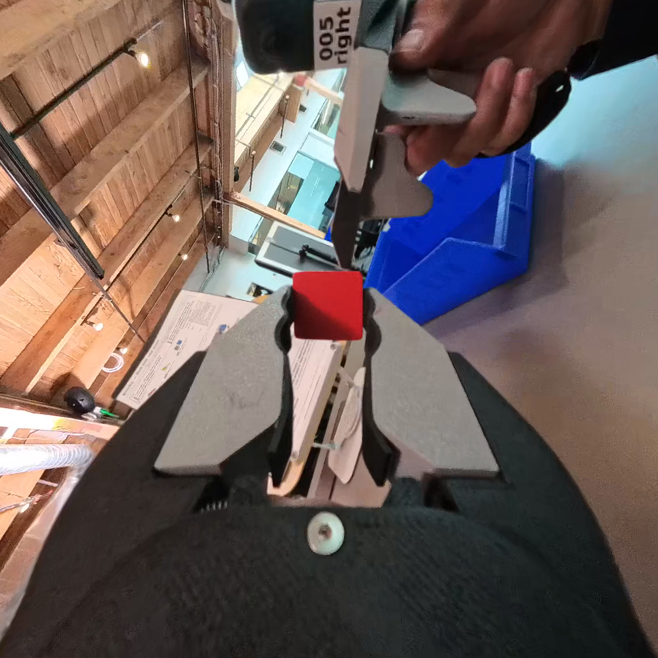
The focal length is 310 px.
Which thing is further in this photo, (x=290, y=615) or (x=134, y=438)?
(x=134, y=438)

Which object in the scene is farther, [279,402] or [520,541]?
[279,402]

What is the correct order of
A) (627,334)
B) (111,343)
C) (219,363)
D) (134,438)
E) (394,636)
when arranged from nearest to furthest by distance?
(394,636), (134,438), (219,363), (627,334), (111,343)

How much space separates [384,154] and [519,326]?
0.227 m

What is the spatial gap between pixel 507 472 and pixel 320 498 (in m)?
0.689

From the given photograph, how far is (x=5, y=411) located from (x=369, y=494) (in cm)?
266.1

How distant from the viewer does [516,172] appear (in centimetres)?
34.6

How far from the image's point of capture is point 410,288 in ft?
1.357

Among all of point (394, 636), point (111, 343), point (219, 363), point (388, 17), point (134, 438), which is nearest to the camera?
point (394, 636)

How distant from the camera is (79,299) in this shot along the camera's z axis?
12.576 ft

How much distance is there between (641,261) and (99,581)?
1.082ft

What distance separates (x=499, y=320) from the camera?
1.134 ft

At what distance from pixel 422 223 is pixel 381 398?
0.559 metres

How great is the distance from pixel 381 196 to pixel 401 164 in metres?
0.026

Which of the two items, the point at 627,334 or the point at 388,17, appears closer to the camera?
the point at 388,17

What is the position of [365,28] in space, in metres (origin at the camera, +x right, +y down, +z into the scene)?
(0.015, -0.130, 0.128)

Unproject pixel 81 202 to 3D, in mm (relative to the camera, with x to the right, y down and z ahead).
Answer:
(-2433, -1254, 2989)

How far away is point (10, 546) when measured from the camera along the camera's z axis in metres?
4.308

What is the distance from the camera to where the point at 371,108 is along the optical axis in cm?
12.3

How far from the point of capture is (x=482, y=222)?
18.34 inches

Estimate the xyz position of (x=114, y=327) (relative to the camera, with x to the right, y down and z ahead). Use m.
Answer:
(-3.424, -0.039, 4.929)

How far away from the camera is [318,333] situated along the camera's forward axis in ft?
0.441

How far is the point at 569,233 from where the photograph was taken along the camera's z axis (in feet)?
0.980
